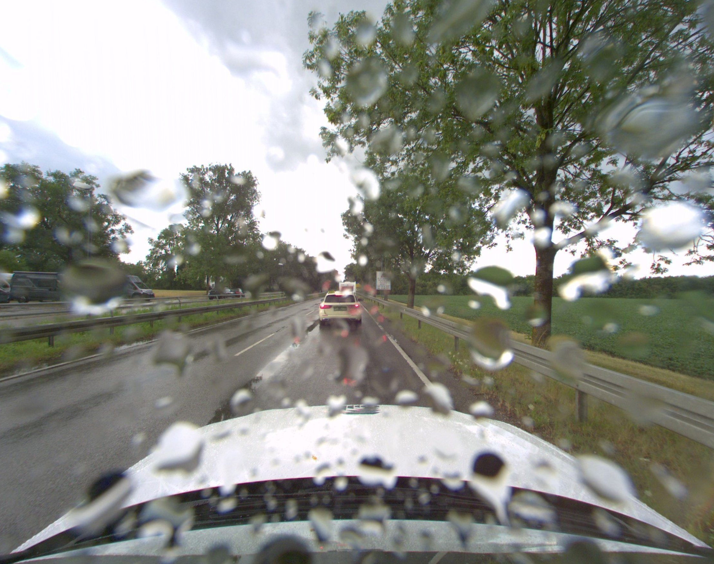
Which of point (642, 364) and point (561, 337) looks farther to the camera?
point (561, 337)

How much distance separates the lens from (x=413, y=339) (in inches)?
361

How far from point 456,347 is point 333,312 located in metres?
6.06

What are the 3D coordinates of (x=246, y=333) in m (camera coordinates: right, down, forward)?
(-4.05, 1.84, 11.15)

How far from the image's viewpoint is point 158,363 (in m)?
6.54

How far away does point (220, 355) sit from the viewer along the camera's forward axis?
7269mm

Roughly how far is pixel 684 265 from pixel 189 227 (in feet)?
180

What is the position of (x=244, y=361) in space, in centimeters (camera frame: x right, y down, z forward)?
(-249, 172, 672)

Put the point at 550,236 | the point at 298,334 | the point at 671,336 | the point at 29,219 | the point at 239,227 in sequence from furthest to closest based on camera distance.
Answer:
1. the point at 239,227
2. the point at 29,219
3. the point at 671,336
4. the point at 298,334
5. the point at 550,236

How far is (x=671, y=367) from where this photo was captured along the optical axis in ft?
36.2

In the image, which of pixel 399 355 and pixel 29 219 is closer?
pixel 399 355

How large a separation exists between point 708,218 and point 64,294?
34719 millimetres

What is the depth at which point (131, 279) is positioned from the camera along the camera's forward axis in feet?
105

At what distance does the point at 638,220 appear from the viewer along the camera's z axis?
10139 millimetres

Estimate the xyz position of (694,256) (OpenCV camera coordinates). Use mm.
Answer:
(9362, -708, 8881)

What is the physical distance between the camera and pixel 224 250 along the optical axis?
2134 inches

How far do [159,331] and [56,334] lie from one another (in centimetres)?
366

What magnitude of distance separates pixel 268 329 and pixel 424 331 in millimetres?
5999

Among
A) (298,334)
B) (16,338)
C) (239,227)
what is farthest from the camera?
(239,227)

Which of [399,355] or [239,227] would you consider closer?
[399,355]

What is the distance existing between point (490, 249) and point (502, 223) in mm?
1349

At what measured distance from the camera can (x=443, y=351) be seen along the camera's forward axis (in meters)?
7.13

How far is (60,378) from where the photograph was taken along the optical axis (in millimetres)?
7568
